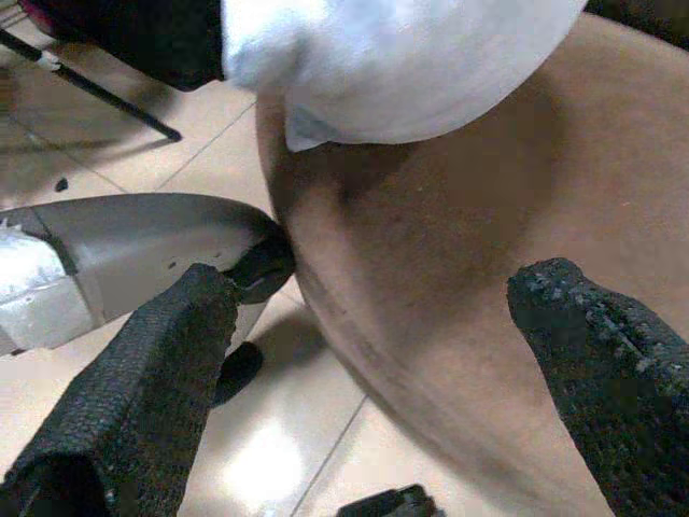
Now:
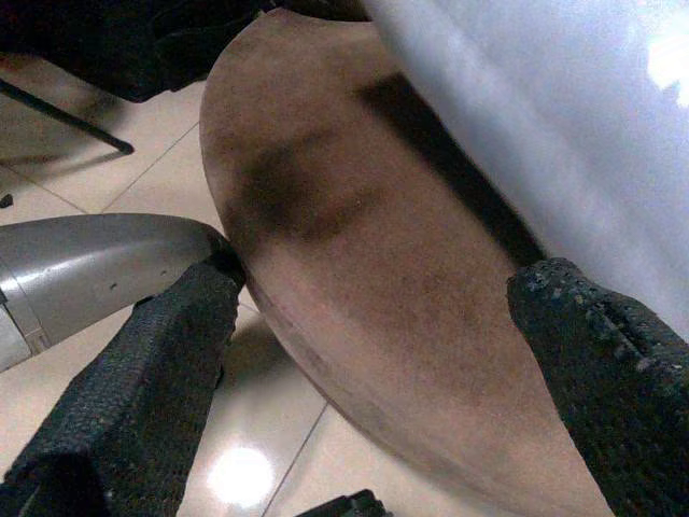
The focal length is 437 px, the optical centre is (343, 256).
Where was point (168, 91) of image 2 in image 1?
[216, 80]
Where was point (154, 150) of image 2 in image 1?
[201, 138]
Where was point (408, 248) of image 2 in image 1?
[471, 238]
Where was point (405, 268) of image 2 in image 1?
[467, 259]
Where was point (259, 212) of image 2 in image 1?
[317, 197]
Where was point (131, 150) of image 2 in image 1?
[179, 137]
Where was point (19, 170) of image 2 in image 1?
[73, 155]
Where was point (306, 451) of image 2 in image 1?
[344, 444]
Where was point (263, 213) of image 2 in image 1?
[320, 198]
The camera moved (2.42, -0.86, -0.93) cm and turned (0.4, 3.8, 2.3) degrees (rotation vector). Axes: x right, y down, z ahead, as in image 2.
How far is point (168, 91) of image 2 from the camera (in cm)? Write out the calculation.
Match in image 1: (216, 80)
Lens distortion: small
Corrected for the turn = (216, 80) rotated by (-0.4, -3.8, -2.3) degrees = (177, 86)
Parallax in x = 177 - 168 = 9 px, too small to triangulate
Estimated depth: about 96.0 cm
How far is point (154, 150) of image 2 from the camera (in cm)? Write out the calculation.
Match in image 1: (201, 138)
Lens distortion: small
Corrected for the turn = (201, 138) rotated by (-0.4, -3.8, -2.3) degrees = (164, 145)
Parallax in x = 164 - 154 = 10 px
Pixels from centre = 164 - 343 = -179 px
Depth = (focal length * move right - pixels from centre * move ahead) / parallax = (437 * 2.42 - (-179) * (-0.93)) / 10 = (1057.54 - 166.47) / 10 = 891.07 / 10 = 89.1 cm
